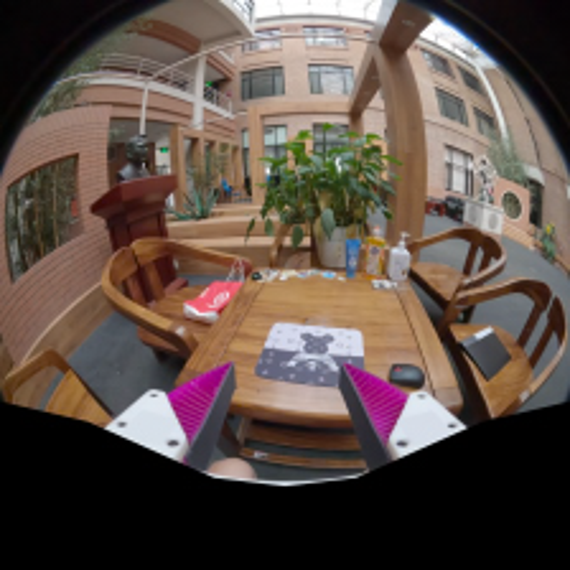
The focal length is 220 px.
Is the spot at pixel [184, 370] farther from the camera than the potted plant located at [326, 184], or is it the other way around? I think the potted plant located at [326, 184].
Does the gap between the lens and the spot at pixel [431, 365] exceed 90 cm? no
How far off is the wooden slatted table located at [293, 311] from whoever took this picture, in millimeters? The depth is 711 mm.
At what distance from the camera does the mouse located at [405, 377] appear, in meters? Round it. Roughly 0.41 m from the viewpoint.
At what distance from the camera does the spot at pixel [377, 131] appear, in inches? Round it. I'd estimate 217 in.
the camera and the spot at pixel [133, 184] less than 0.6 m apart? no
